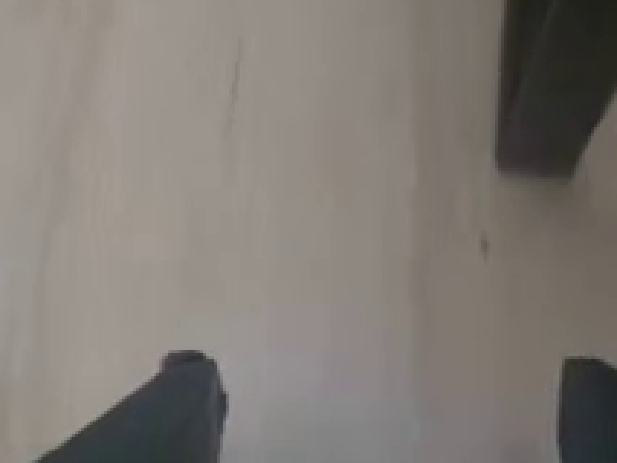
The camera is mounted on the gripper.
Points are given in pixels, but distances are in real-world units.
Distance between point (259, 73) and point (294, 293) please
3.7 centimeters

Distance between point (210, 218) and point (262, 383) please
2.6 centimeters

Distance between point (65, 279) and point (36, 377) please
1.4 centimeters

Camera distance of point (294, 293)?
12.9 centimeters

